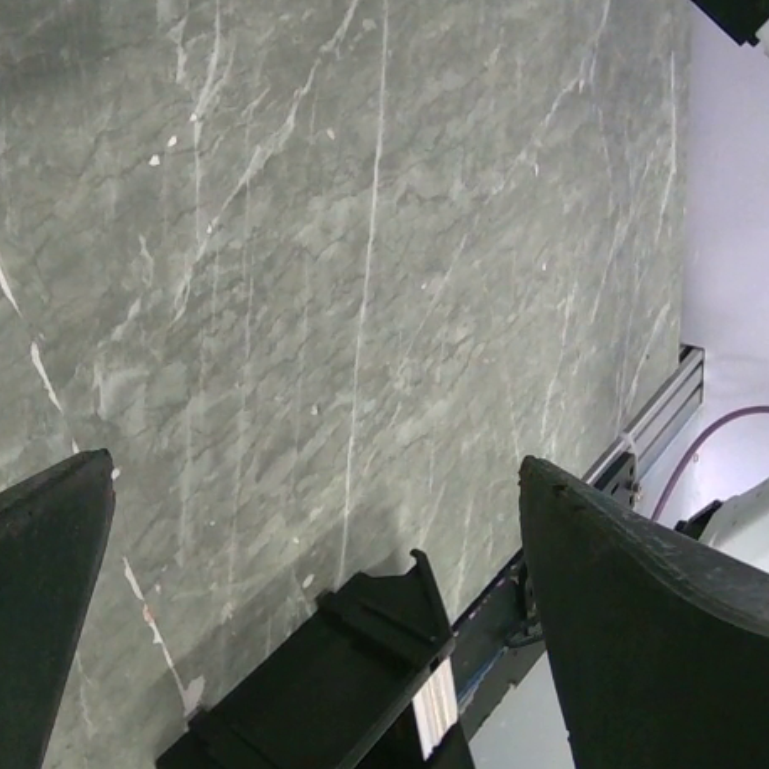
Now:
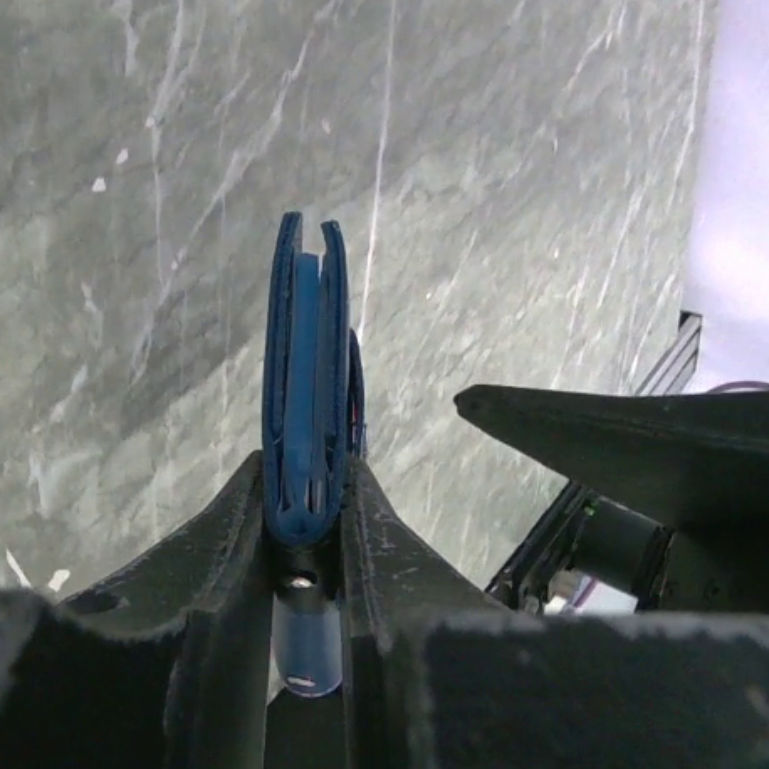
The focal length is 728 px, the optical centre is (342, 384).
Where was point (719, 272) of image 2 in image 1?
[717, 308]
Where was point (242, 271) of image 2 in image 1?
[263, 242]
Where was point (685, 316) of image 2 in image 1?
[687, 349]
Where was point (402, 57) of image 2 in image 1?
[393, 85]
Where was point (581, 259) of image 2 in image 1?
[570, 275]
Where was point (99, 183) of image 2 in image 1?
[155, 159]
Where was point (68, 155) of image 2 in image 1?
[133, 136]
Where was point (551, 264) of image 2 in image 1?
[539, 275]
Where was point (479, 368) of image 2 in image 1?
[474, 360]
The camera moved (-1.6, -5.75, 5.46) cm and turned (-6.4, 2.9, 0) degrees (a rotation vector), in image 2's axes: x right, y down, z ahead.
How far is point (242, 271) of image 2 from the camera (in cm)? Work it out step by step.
In image 1: (263, 242)
Lens distortion: small
With the camera's turn undone = (263, 242) rotated by (6.4, -2.9, 0) degrees = (223, 154)
Shift in y = 154 - 271 = -117 px
Pixels from centre = 154 - 384 = -230 px
Depth = (focal length * move down - pixels from centre * move ahead) / shift = (728 * (-5.75) - (-230) * 5.46) / (-117) = (-4186 - (-1255.8)) / (-117) = -2930.2 / (-117) = 25.0 cm
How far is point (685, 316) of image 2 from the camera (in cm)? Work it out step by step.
In image 1: (687, 349)
Lens distortion: small
With the camera's turn undone = (687, 349) rotated by (6.4, -2.9, 0) degrees = (647, 268)
Shift in y = 268 - 316 = -48 px
Pixels from centre = 268 - 384 = -116 px
Depth = (focal length * move down - pixels from centre * move ahead) / shift = (728 * (-5.75) - (-116) * 5.46) / (-48) = (-4186 - (-633.36)) / (-48) = -3552.64 / (-48) = 74.0 cm
